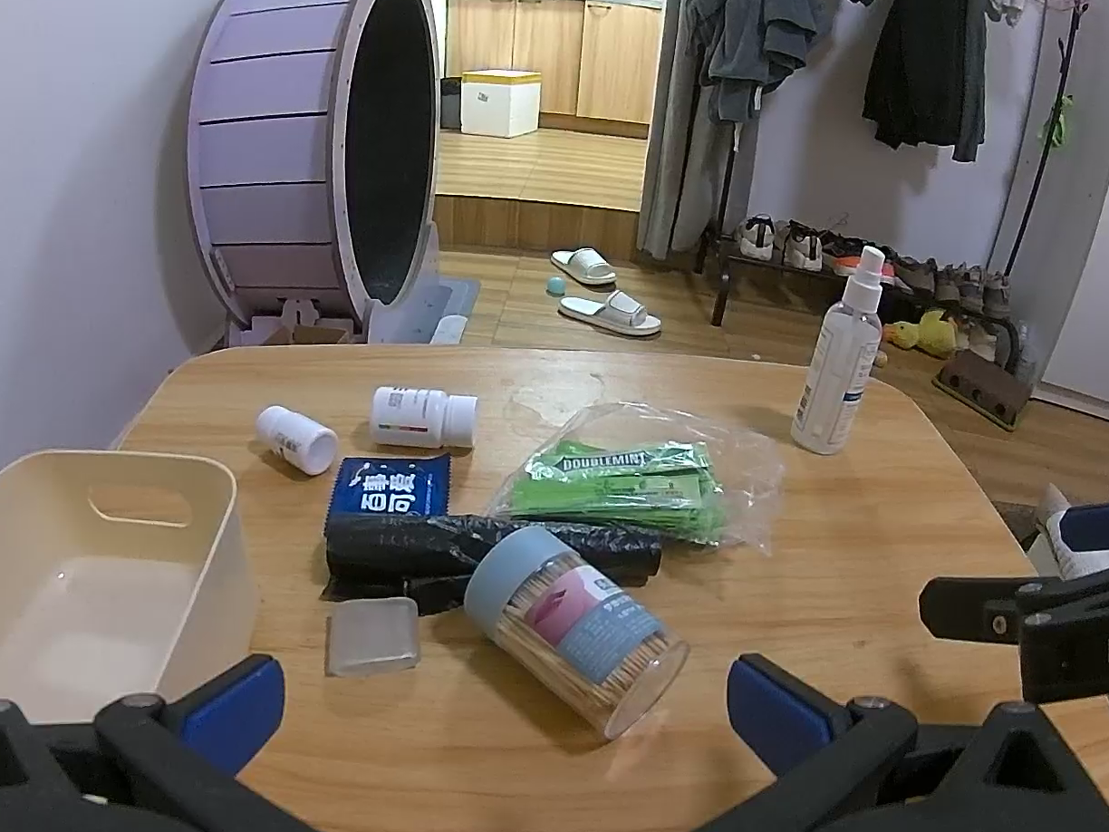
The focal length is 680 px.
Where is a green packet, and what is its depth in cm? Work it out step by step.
Position in the image: (663, 487)
Edges: (522, 468), (720, 496)
Size in the image = √((720 - 522)² + (496 - 468)²) = 200 px
Physical size ≈ 10.1 cm
Depth = focal length · physical size / size in the image = 680 · 10.1 / 200 = 34.3 cm
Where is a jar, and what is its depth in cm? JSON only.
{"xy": [593, 646], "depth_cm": 23.3}
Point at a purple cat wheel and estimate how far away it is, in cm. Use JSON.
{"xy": [312, 111], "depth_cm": 89.0}
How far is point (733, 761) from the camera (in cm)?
24.1
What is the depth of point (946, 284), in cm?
163.4
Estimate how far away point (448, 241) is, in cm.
211.3
